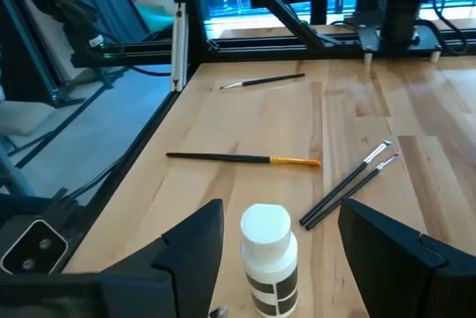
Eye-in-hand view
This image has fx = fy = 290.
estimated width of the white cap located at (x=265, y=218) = 1 inch
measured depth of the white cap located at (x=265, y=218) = 6 inches
